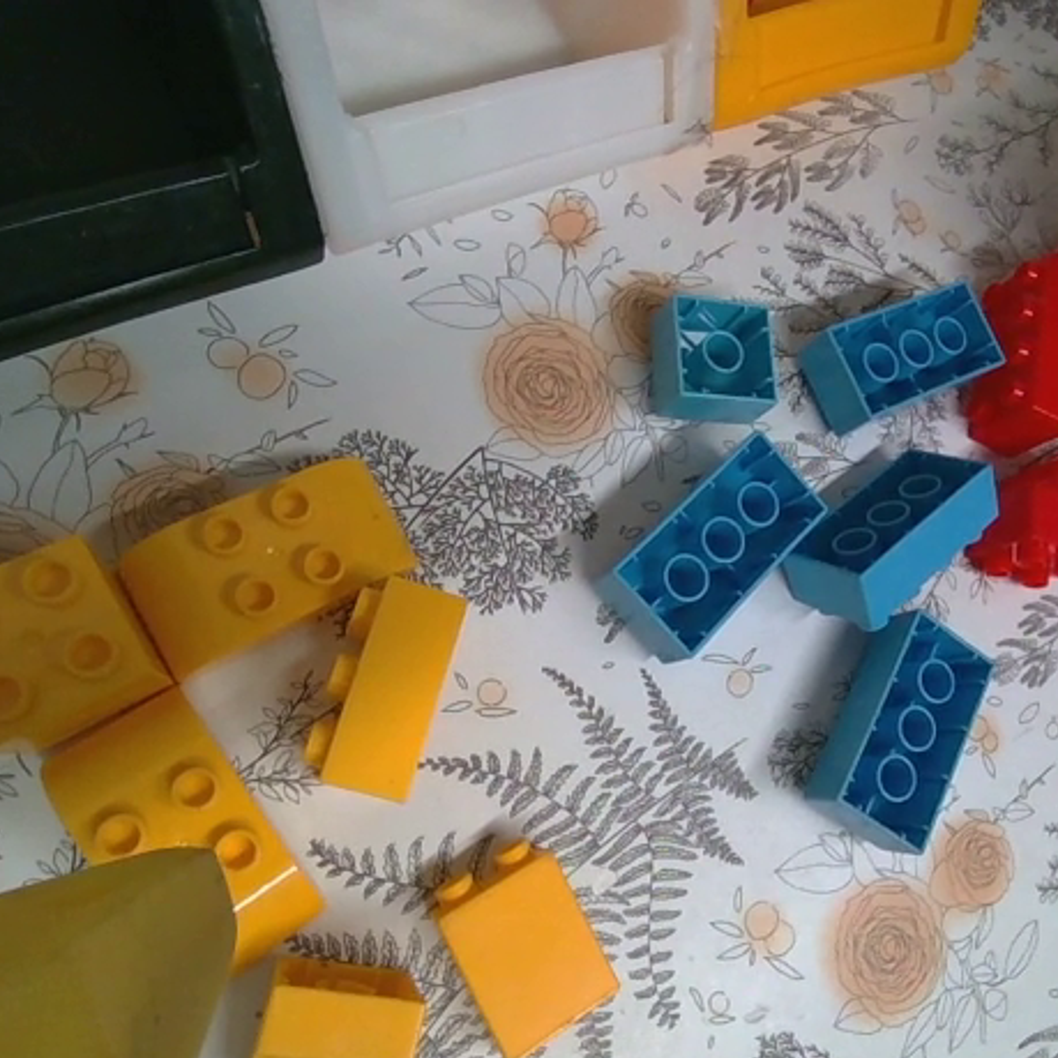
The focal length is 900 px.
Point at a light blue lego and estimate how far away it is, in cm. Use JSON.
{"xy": [888, 761], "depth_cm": 25.8}
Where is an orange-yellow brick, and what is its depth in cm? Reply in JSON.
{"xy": [365, 750], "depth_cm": 19.4}
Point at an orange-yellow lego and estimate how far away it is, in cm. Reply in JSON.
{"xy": [38, 646], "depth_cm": 17.0}
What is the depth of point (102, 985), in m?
0.074
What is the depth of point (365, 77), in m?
0.260
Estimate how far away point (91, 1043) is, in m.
0.072
